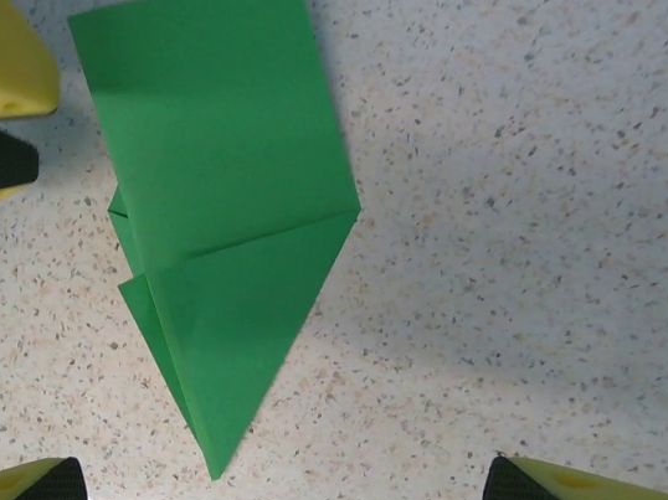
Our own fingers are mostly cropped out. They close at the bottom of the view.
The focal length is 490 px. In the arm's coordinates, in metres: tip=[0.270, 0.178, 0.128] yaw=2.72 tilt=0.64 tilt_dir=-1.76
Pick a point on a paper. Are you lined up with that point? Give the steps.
Paper: at (220, 212)
Spot straight below the gripper: (332, 427)
Error right in the image ≈ -0.045 m
Error up in the image ≈ 0.093 m
Image right, in the arm's axes = (cos(yaw), sin(yaw)) = (cos(2.72), sin(2.72)) = (-0.912, 0.409)
Image up, in the arm's axes = (-sin(yaw), cos(yaw)) = (-0.409, -0.912)
Move = error right · image right + error up · image up = -0.045 · (-0.912, 0.409) + 0.093 · (-0.409, -0.912) = (0.003, -0.103) m
New position = tip + move = (0.270, 0.178) + (0.003, -0.103) = (0.273, 0.075) m
Length of the move = √(0.003² + (-0.103)²) = 0.103 m
Lined up (within 0.02 m)? 0.103 ≥ 0.02, so no
